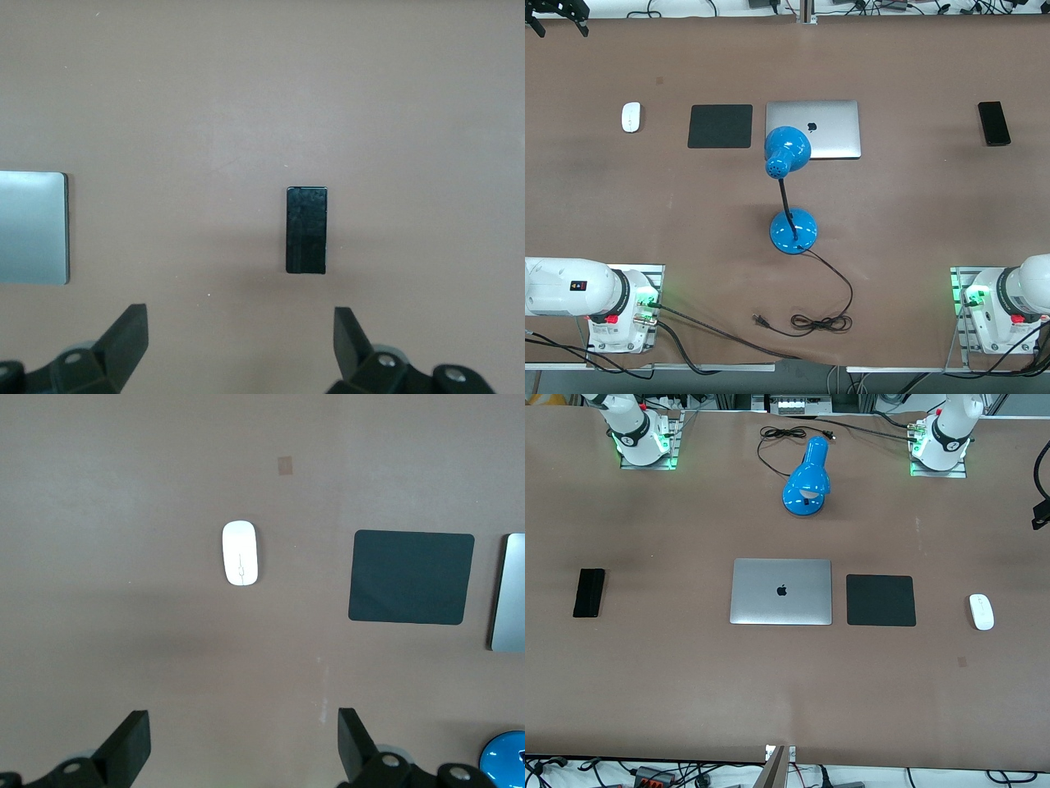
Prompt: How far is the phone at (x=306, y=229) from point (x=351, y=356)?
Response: 45.4cm.

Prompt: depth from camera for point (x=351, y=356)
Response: 11.9cm.

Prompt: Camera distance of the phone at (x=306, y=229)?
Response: 57.1cm.

